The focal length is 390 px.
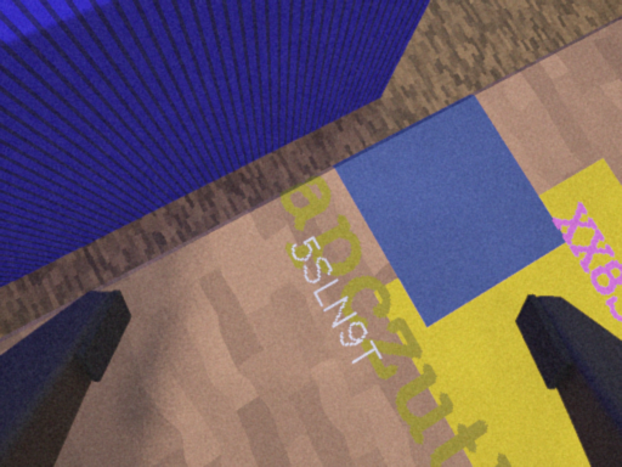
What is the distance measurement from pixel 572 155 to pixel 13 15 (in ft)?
1.527

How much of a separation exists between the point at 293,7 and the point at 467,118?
482mm

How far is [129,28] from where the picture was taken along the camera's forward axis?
0.446 meters

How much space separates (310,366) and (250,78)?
617mm

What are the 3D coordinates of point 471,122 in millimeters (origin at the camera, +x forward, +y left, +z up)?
(172, -70, 48)

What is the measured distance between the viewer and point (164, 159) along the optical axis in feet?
2.562

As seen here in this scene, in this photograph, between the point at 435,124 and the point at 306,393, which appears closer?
the point at 306,393

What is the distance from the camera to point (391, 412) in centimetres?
15.0

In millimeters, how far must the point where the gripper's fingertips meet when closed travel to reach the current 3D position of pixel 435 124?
111

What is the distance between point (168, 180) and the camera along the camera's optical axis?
88.0 centimetres

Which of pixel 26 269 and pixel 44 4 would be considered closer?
pixel 44 4

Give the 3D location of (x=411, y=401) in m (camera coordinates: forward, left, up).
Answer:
(0.151, -0.038, -0.064)

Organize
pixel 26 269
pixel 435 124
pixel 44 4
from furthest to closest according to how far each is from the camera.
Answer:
1. pixel 26 269
2. pixel 44 4
3. pixel 435 124

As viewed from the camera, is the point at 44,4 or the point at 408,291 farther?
the point at 44,4

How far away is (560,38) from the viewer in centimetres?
118.6

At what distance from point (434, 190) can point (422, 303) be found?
0.155 feet

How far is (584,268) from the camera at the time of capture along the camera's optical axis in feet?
0.542

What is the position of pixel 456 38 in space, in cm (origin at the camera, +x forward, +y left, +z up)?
(115.7, -42.6, 57.2)

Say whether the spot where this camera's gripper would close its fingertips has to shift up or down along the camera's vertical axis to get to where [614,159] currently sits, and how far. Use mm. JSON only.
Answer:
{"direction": "up", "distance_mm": 50}

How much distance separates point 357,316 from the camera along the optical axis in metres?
0.154

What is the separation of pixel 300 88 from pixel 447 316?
2.379ft

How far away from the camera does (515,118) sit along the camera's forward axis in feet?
0.570

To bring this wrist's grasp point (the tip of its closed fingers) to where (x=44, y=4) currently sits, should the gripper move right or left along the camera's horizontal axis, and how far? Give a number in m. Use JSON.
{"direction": "left", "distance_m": 0.253}

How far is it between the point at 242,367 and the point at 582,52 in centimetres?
20.4

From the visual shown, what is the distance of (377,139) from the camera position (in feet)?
3.566

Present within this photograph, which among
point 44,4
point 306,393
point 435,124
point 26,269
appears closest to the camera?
point 306,393

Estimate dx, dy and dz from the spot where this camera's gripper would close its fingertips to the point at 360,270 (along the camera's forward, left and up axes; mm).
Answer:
(62, -17, 2)
